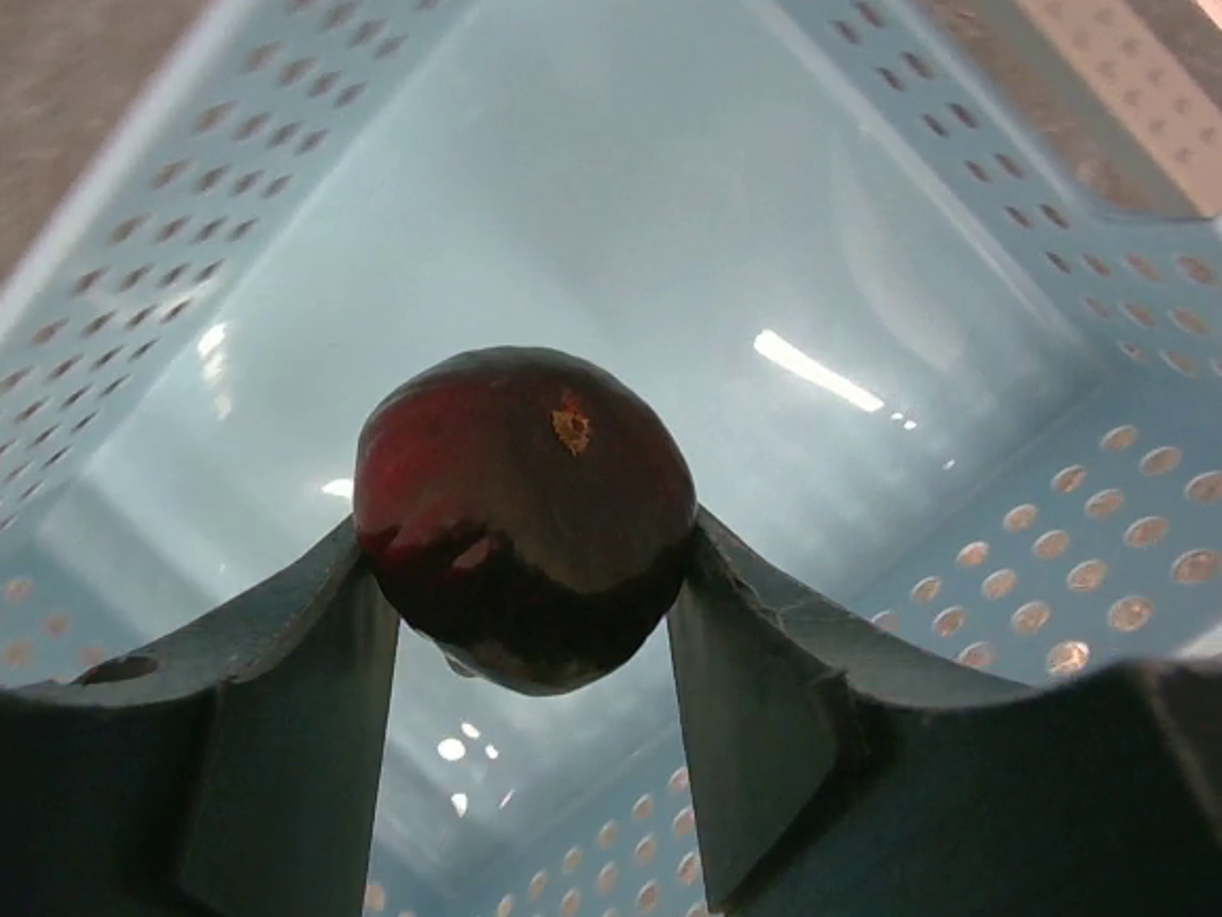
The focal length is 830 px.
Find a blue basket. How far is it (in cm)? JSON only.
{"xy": [659, 140], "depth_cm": 21.5}
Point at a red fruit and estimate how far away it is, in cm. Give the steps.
Pixel: (524, 500)
Edge pixels: (392, 393), (653, 626)
Span in the image = √((653 − 392)² + (626 − 393)²) = 350 px
Physical span ≈ 4.8 cm
Distance = focal length × physical span ÷ span in the image = 830 × 4.8 ÷ 350 = 11.4 cm
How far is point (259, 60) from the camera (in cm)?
15.9
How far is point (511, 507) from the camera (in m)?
0.105
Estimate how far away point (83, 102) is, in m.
0.231
